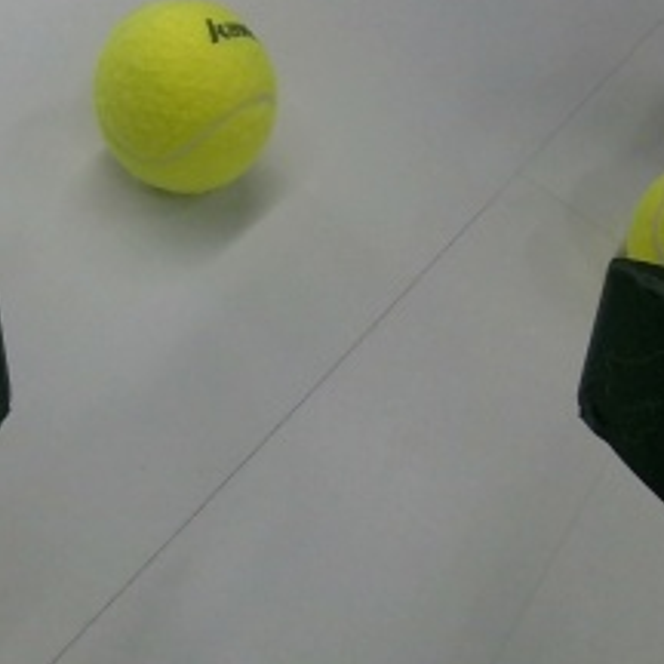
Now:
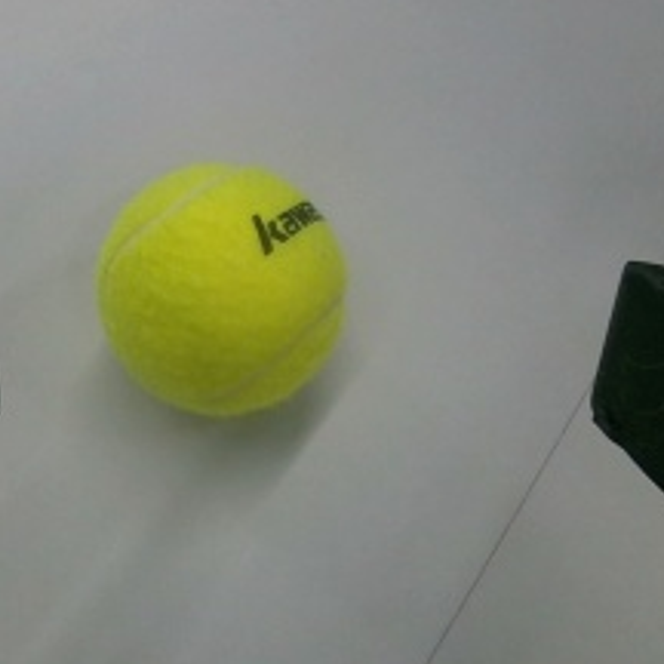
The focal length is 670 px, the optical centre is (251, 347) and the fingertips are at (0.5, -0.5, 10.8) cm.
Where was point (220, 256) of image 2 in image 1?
[182, 40]
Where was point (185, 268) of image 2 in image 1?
[157, 47]
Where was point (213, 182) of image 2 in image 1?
[181, 1]
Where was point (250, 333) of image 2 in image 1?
[199, 95]
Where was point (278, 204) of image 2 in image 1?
[225, 17]
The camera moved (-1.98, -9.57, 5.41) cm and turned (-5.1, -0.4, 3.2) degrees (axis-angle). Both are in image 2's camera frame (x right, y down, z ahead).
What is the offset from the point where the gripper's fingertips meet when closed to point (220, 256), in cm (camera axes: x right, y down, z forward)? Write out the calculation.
Match in image 1: (182, 40)
Lens distortion: small
Without the rotation = (182, 40) rotated by (5.1, 0.4, -3.2) degrees = (164, -31)
Disparity in y = -31 − 256 = -287 px
Pixels from centre = -31 − 347 = -378 px
Depth = (focal length × move down − pixels from centre × move ahead) / disparity = (670 × (-9.57) − (-378) × 5.41) / (-287) = (-6411.9 − (-2044.98)) / (-287) = -4366.92 / (-287) = 15.2 cm
Right of the camera = (x − centre x) × depth / focal length = (220 − 251) × 15.2 / 670 = -0.7 cm
Down from the camera = (y − centre y) × depth / focal length = (256 − 347) × 15.2 / 670 = -2.1 cm
From the fingertips = (right, down, depth) − fingertips = (-0.7, -2.1, 15.2) − (0.5, -0.5, 10.8) = (-1.2, -1.6, 4.4) cm
Would the fingertips close on that exact spot? no
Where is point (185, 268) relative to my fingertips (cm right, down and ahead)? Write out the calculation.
Match in image 1: (157, 47)
Lens distortion: small
Without the rotation = (157, 47) rotated by (5.1, 0.4, -3.2) degrees = (139, -21)
Disparity in y = -21 − 268 = -289 px
Pixels from centre = -21 − 347 = -368 px
Depth = (focal length × move down − pixels from centre × move ahead) / disparity = (670 × (-9.57) − (-368) × 5.41) / (-289) = (-6411.9 − (-1990.88)) / (-289) = -4421.02 / (-289) = 15.3 cm
Right of the camera = (x − centre x) × depth / focal length = (185 − 251) × 15.3 / 670 = -1.5 cm
Down from the camera = (y − centre y) × depth / focal length = (268 − 347) × 15.3 / 670 = -1.8 cm
From the fingertips = (right, down, depth) − fingertips = (-1.5, -1.8, 15.3) − (0.5, -0.5, 10.8) = (-2.0, -1.3, 4.5) cm
Would the fingertips close on that exact spot? no
